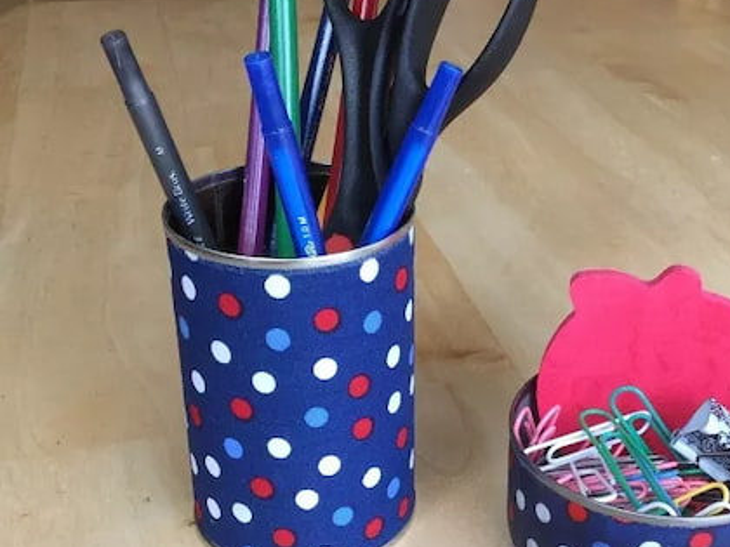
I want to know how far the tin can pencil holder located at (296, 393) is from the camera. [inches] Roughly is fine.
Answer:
22 inches
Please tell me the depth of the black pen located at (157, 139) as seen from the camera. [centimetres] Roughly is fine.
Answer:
56 centimetres
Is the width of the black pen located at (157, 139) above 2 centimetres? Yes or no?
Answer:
No
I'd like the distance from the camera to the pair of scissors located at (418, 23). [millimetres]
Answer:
561 millimetres
